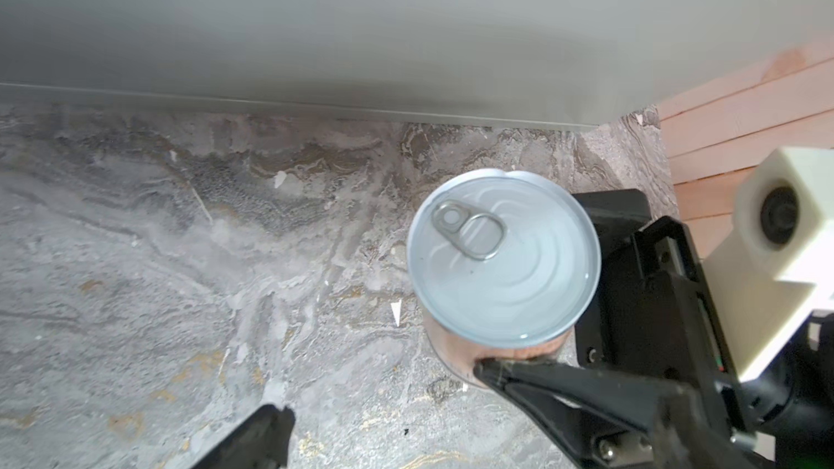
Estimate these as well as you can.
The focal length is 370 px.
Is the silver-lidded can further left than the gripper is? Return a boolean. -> false
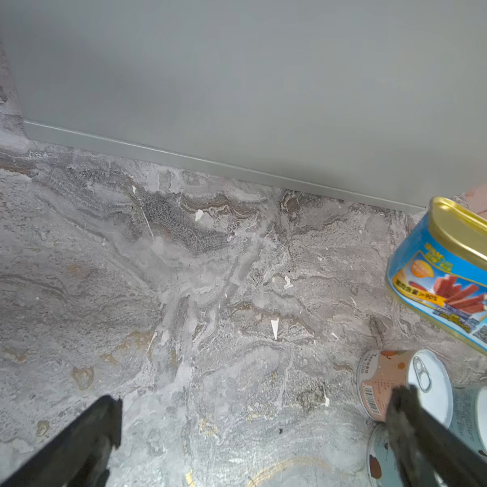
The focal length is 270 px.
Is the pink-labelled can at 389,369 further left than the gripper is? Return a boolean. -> false
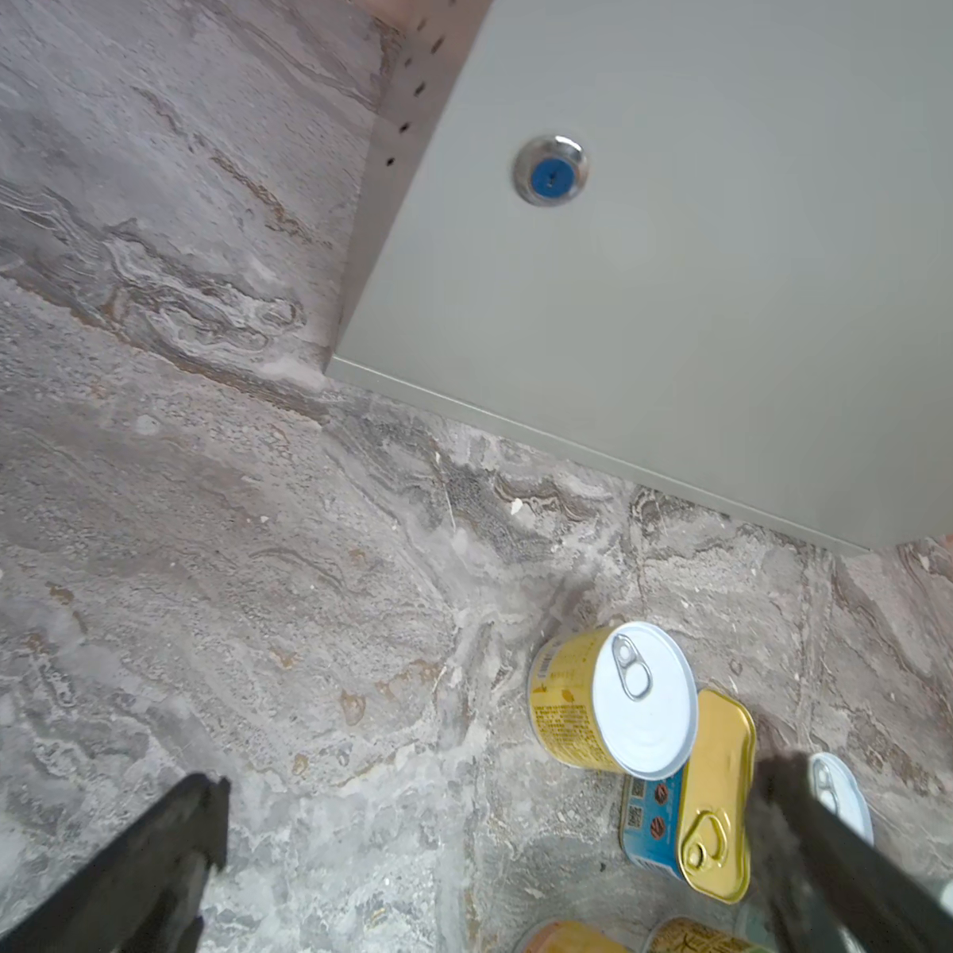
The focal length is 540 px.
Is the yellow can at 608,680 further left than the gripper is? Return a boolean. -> false
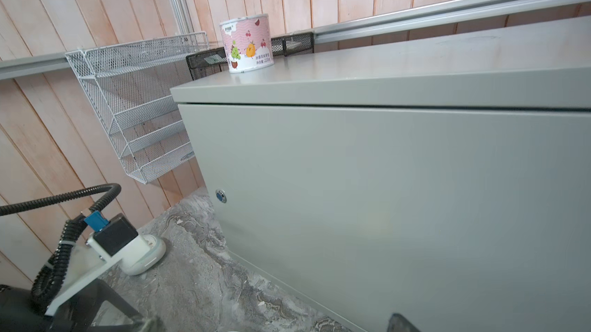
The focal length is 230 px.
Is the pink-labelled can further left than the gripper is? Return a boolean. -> true
